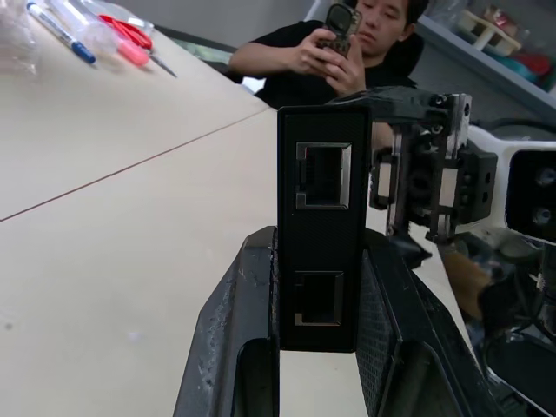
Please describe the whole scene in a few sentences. A black gripper holds a small black device with two square metal-edged ports over a pale tabletop with a thin dark red line across it. A person in a dark shirt sits across the table looking at a phone held in both hands. Scissors with red handles, a pen and clear plastic lie on the table, and there is a cluttered shelf and more robot hardware on the right.
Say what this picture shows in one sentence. A robot gripper holds a black block-shaped device with two ports above a light table while a person in the background uses a phone.
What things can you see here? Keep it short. Gripper, black two-port device, table, person, phone, scissors, pen, clear plastic, shelf
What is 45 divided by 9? It is 5.
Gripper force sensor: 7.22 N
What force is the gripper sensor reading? The gripper force sensor reads 7.22 N.
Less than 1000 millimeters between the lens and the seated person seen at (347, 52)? Yes.
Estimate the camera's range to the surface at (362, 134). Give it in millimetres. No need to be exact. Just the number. 81
